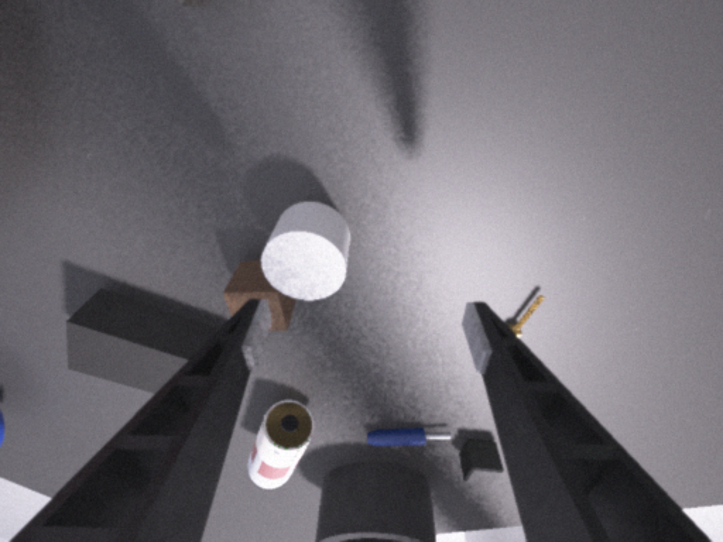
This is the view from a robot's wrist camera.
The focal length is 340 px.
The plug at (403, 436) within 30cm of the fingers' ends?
yep

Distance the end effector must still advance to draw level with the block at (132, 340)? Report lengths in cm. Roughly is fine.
~3cm

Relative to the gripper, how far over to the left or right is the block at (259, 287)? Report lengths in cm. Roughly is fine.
left 5cm

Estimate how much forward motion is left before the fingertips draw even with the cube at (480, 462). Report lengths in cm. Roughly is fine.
~4cm

